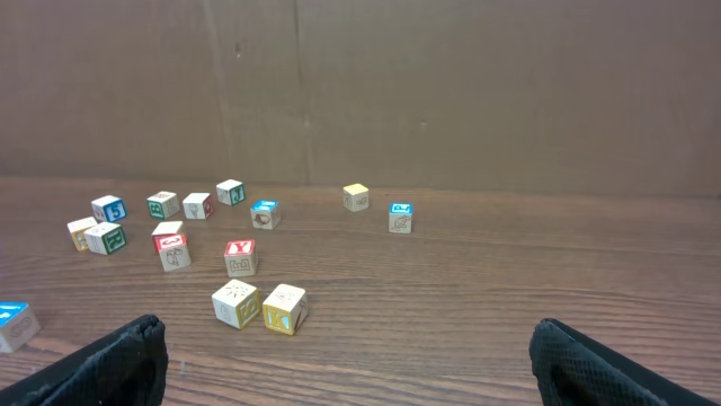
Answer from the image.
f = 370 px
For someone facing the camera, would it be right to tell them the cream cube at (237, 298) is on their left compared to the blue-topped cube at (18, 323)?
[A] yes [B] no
[A]
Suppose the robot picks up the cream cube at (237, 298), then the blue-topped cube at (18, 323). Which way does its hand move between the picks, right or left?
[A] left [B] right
[A]
